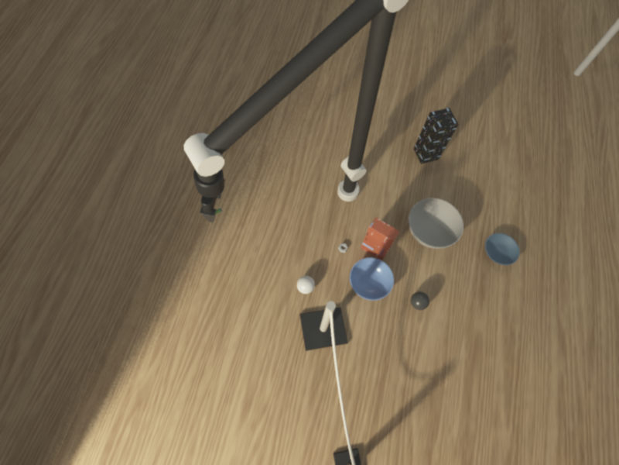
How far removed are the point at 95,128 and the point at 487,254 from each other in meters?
1.470

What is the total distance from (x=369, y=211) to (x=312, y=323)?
0.433 meters

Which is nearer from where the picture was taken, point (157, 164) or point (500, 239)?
point (500, 239)

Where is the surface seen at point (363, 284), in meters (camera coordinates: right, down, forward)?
(0.171, 0.164, 1.240)

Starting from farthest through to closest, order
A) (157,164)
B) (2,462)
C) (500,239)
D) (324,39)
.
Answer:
1. (157,164)
2. (500,239)
3. (2,462)
4. (324,39)

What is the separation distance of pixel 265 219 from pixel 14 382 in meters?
0.860

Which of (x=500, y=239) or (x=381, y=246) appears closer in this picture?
(x=381, y=246)

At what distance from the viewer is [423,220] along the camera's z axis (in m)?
1.334

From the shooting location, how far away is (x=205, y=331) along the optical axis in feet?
3.852

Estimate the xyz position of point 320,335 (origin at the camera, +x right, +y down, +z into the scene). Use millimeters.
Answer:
(34, 306, 1163)

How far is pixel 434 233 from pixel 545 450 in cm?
68.2

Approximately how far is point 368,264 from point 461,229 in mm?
321

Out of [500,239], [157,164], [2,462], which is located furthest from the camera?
[157,164]

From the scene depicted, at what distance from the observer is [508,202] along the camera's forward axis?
54.16 inches

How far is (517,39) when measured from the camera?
170.1 centimetres

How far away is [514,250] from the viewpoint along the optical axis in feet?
4.223

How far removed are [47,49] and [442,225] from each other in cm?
172.6

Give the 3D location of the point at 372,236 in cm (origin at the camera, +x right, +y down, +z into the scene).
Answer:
(19.0, 1.3, 117.4)

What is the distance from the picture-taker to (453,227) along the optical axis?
4.268 feet

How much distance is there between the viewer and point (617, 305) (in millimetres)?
1237

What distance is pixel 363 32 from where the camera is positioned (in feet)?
5.554

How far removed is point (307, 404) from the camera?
1.100m
